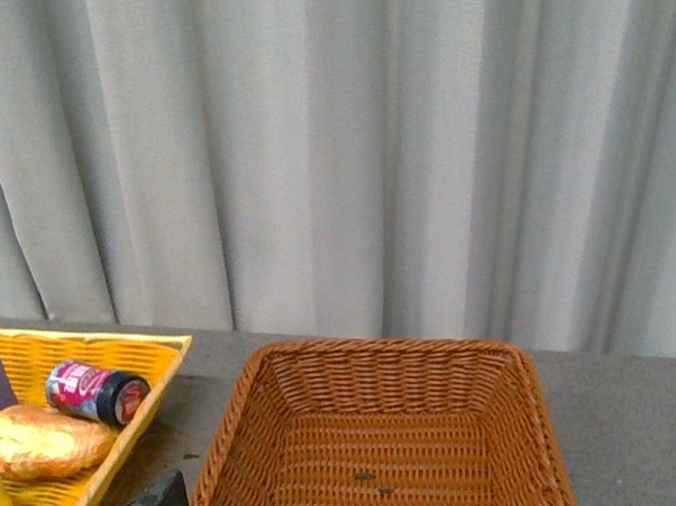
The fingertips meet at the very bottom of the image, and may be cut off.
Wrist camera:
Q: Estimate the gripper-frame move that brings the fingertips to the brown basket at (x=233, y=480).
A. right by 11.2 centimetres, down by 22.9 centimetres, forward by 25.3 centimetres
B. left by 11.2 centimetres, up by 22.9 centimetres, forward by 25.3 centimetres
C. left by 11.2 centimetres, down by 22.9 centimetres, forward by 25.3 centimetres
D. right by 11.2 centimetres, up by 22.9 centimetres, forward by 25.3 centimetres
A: C
